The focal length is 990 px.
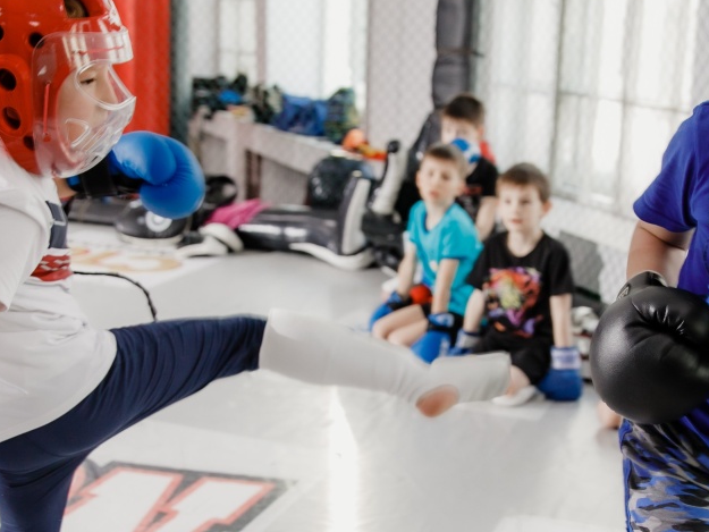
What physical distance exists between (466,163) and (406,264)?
458 mm

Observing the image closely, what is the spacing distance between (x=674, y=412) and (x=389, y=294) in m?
3.06

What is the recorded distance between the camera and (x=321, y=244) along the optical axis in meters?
5.15

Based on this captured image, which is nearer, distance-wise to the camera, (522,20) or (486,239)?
(486,239)

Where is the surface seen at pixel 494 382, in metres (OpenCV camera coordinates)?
(0.27, 0.23, 1.89)

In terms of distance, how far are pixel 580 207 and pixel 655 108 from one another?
616 mm

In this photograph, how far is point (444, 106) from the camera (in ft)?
15.9

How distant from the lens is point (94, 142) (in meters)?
1.40

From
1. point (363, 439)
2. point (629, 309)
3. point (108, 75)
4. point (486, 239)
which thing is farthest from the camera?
point (486, 239)

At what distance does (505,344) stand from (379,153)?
275cm

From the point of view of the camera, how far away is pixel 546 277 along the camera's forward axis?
3378 mm

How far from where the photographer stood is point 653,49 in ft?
15.4

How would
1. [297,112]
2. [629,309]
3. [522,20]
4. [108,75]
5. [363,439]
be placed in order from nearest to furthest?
[629,309] < [108,75] < [363,439] < [522,20] < [297,112]

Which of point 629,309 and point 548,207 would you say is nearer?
point 629,309

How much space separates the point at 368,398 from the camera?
3.23m

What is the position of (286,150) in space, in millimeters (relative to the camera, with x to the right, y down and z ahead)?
(-492, -835, 7430)

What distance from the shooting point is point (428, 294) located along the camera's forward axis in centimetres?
379

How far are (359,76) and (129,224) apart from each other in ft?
10.9

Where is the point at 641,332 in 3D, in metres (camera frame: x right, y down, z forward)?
(0.32, 0.08, 1.10)

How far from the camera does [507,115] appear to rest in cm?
568

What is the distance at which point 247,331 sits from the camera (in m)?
1.65

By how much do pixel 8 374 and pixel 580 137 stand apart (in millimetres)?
4232

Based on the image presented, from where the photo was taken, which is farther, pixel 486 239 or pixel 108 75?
pixel 486 239
